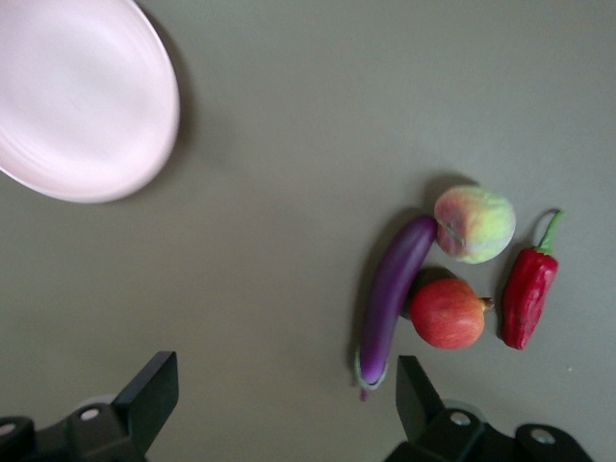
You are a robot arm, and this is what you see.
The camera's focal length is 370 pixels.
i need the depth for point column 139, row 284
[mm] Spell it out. four hundred twenty-four millimetres
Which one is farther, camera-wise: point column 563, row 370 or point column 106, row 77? point column 563, row 370
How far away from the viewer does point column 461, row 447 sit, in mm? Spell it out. ninety-two millimetres
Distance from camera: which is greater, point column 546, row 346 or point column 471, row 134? point column 546, row 346
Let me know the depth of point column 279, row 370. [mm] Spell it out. four hundred seventy-seven millimetres
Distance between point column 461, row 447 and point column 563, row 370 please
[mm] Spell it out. five hundred twenty-three millimetres
